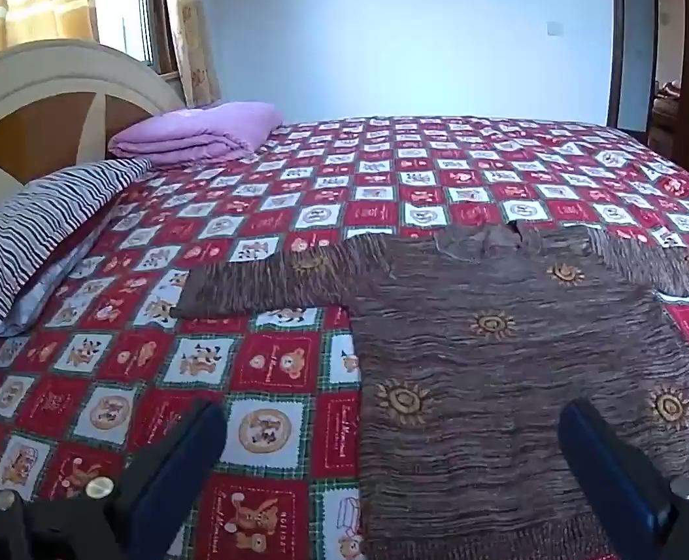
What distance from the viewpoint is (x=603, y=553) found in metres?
0.202

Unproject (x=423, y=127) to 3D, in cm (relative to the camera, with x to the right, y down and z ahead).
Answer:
(26.2, -52.2, 127.7)

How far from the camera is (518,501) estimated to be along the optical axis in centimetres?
25.1

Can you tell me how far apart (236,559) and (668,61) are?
5.216m

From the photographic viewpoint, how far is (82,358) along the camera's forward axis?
43.0 cm

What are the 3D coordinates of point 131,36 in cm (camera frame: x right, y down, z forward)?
(-100.6, -109.5, 138.5)

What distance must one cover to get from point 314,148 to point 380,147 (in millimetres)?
209

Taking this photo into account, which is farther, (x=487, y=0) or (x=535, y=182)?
(x=487, y=0)

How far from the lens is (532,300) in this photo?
1.474 feet

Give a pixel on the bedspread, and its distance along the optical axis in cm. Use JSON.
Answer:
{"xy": [284, 209], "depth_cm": 75.4}

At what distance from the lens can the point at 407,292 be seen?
49.0 cm

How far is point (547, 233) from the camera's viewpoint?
56.7 centimetres

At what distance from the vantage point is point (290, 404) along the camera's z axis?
36.7cm

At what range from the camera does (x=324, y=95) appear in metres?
2.125

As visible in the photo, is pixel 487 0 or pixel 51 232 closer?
pixel 51 232

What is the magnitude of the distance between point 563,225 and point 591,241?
78mm

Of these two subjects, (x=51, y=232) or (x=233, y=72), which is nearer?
(x=51, y=232)

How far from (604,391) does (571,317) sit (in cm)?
11.8
